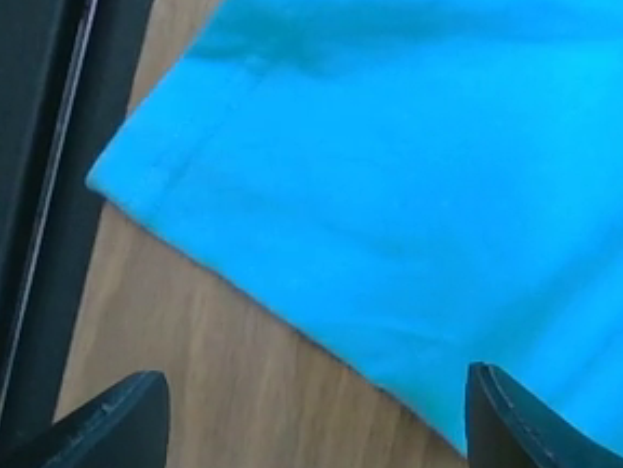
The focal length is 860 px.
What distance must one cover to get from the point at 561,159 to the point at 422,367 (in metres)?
0.06

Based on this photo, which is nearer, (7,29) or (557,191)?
(557,191)

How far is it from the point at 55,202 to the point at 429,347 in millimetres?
103

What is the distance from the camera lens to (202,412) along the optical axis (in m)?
0.22

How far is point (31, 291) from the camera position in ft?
0.74

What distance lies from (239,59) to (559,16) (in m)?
0.08

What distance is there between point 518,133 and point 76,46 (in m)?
0.11

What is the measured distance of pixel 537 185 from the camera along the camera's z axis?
0.675ft

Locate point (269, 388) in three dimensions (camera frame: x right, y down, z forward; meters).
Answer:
(-0.011, 0.039, 0.214)

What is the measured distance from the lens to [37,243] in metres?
0.22

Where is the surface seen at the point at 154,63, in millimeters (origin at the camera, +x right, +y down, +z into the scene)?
(-40, -43, 220)

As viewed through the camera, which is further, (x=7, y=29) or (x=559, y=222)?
(x=7, y=29)

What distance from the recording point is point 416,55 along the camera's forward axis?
0.687 ft

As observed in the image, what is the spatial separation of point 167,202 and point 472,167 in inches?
2.98

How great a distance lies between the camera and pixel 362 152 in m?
0.21

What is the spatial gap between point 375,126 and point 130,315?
0.08 metres

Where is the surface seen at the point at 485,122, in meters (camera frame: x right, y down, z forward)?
(0.042, -0.027, 0.207)

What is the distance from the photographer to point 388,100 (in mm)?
210

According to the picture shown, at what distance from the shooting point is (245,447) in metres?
0.21

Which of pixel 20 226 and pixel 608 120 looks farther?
pixel 20 226

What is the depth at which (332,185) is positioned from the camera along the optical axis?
0.694 feet
